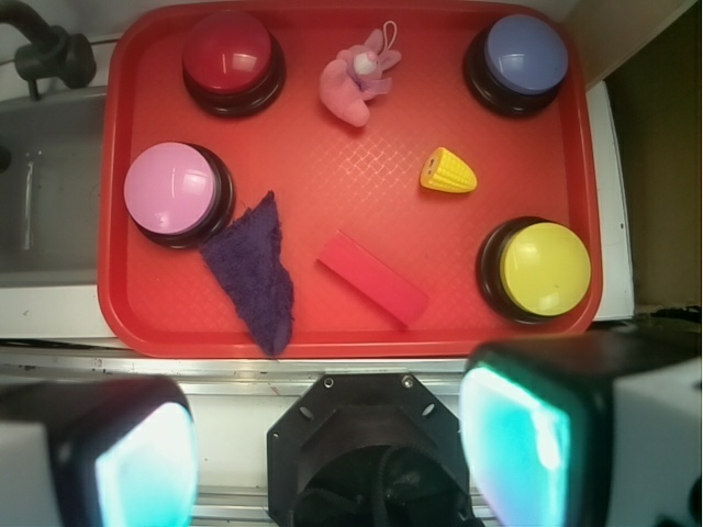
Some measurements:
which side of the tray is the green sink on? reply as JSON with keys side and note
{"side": "left", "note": "the sink is grey, not green"}
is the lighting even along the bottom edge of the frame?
No, there are bright cyan-white glowing patches at the bottom left and bottom right.
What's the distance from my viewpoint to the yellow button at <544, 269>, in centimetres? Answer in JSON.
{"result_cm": 26.5}
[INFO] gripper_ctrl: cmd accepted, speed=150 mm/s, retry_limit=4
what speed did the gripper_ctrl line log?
150 mm/s
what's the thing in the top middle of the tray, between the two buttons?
It's a small pink plush toy with a white hanging loop.
